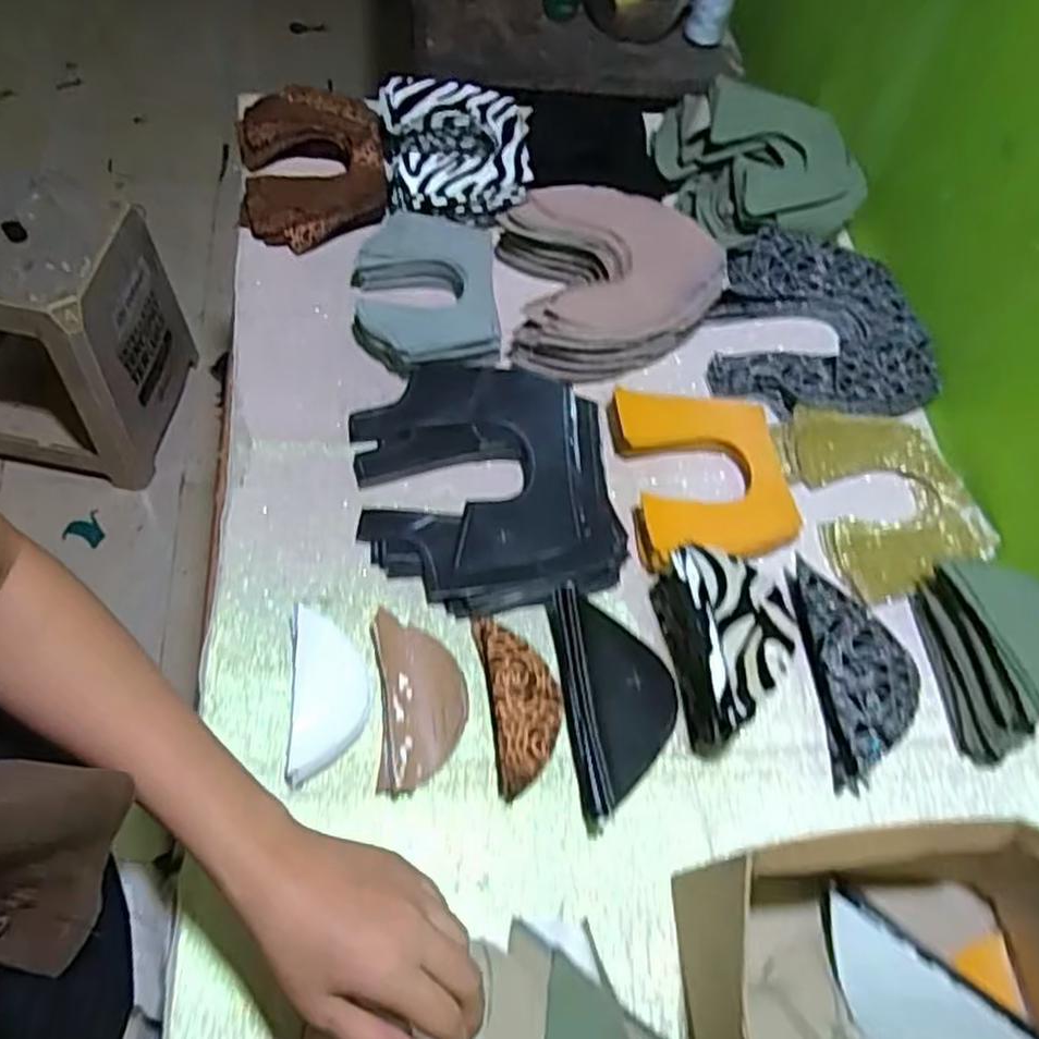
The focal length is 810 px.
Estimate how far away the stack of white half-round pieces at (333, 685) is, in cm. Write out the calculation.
Edge pixels: (305, 604), (296, 789)
Physical span ~ 12.3 cm
Span in pixels = sqrt((305 - 296)**2 + (789 - 604)**2) = 185 px
Distance = focal length * physical span / span in pixels = 810 * 12.3 / 185 = 53.9 cm
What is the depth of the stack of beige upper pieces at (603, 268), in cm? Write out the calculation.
Edge pixels: (496, 255), (725, 255)
Physical span ~ 20.2 cm
Span in pixels = 725 - 496 = 229 px
Distance = focal length * physical span / span in pixels = 810 * 20.2 / 229 = 71.4 cm
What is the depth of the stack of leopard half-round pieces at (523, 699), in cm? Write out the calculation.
Edge pixels: (488, 618), (517, 798)
Physical span ~ 12.3 cm
Span in pixels = sqrt((517 - 488)**2 + (798 - 618)**2) = 182 px
Distance = focal length * physical span / span in pixels = 810 * 12.3 / 182 = 54.7 cm
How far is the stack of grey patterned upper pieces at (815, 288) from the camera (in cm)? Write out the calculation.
Edge pixels: (707, 369), (938, 368)
Physical span ~ 20.4 cm
Span in pixels = sqrt((938 - 707)**2 + (369 - 368)**2) = 231 px
Distance = focal length * physical span / span in pixels = 810 * 20.4 / 231 = 71.5 cm
